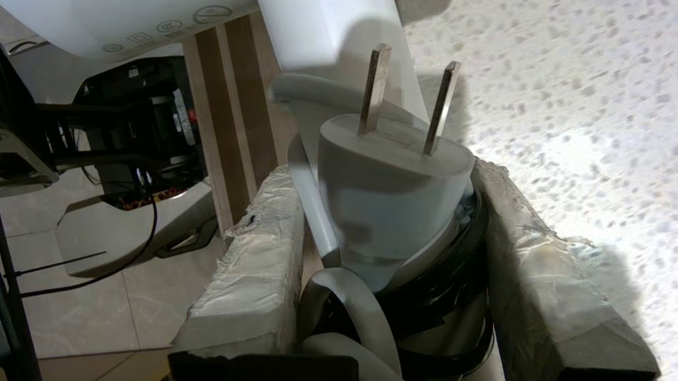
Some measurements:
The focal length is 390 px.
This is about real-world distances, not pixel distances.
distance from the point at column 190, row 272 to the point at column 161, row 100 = 20 inches.
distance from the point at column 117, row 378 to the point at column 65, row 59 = 32 inches.
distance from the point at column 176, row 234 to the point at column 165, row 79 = 13 inches.
